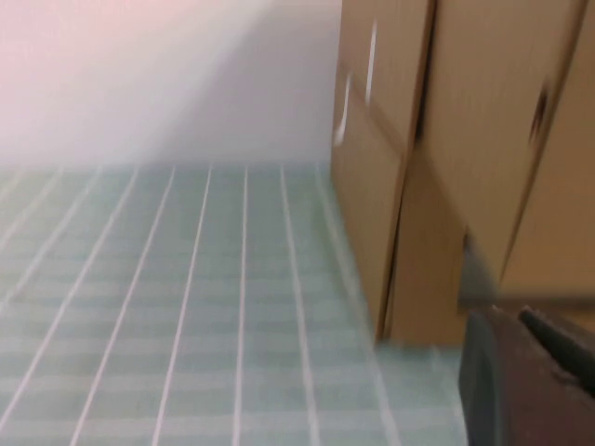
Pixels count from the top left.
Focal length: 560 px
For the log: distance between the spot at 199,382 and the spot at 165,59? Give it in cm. 43.3
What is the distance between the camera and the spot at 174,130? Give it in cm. 71.8
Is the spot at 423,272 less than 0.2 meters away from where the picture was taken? no
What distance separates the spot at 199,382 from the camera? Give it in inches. 15.2
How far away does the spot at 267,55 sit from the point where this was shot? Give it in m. 0.689
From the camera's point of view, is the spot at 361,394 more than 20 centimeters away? yes
